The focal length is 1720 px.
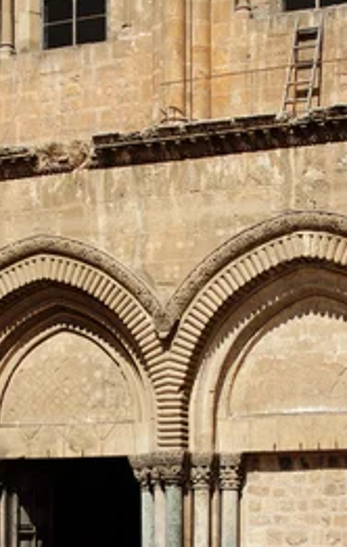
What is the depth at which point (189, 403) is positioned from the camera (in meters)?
21.5

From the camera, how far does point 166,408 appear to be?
70.1 ft

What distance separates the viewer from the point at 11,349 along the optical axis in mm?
22837

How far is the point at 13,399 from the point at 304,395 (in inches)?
164

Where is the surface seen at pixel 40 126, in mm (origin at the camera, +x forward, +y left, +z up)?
(23262, 1793, 1988)

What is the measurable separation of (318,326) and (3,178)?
187 inches

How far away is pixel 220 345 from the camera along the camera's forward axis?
21.4 m

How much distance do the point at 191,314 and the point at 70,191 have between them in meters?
2.40

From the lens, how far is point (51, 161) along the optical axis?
22.4m

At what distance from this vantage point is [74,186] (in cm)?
2221

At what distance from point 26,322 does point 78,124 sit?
2.75 metres

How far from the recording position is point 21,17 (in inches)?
940

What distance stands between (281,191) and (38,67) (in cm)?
440

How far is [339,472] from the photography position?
822 inches

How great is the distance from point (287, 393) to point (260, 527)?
67.7 inches

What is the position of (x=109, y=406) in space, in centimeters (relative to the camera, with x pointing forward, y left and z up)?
(2222, 83, -172)

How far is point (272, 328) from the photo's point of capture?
21343mm

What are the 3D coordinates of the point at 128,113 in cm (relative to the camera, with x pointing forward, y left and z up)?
(2270, 59, 210)
